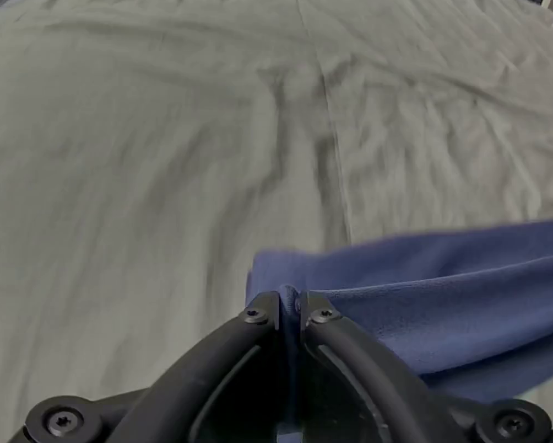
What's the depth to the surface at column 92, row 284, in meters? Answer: 0.197 meters
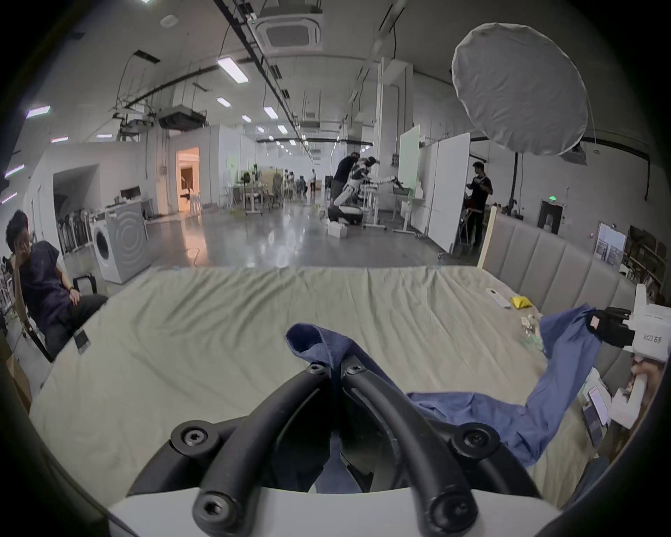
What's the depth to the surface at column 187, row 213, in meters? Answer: 5.151 meters
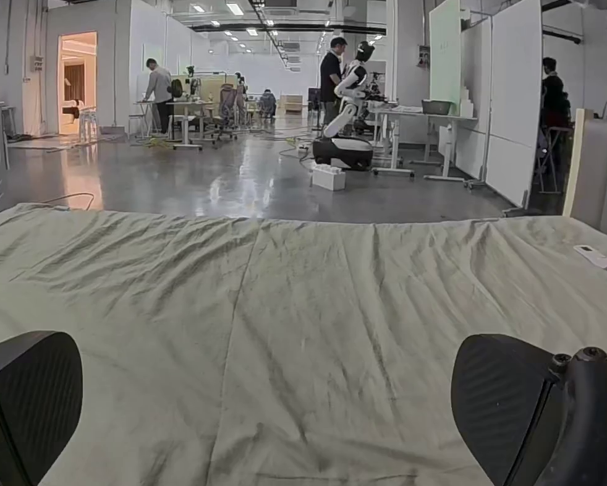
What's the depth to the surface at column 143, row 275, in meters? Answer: 0.661 meters
